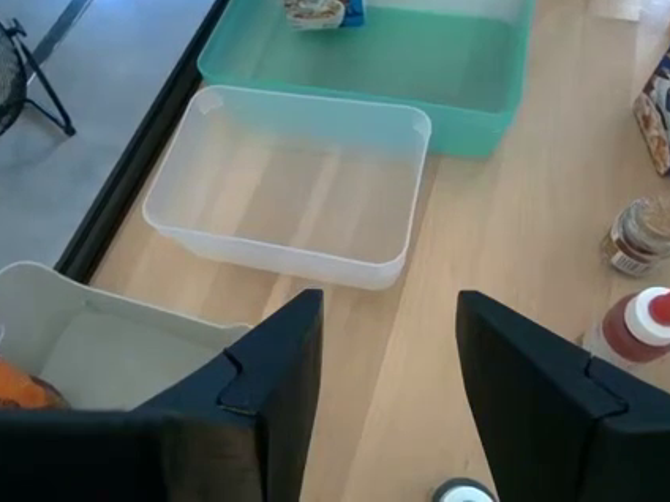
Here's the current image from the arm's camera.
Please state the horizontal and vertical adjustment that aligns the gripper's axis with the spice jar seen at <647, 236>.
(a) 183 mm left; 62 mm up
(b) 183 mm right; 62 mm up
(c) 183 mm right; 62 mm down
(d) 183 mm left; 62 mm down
(c)
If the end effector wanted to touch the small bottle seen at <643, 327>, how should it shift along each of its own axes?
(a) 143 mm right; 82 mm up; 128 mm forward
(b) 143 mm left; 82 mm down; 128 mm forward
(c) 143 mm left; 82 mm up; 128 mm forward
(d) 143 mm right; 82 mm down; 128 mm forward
(d)
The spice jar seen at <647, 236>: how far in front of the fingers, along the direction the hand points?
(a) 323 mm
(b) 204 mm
(b)
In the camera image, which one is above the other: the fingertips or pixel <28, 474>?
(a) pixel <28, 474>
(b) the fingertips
(b)
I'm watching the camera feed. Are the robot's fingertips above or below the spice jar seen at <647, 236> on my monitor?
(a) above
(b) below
(b)
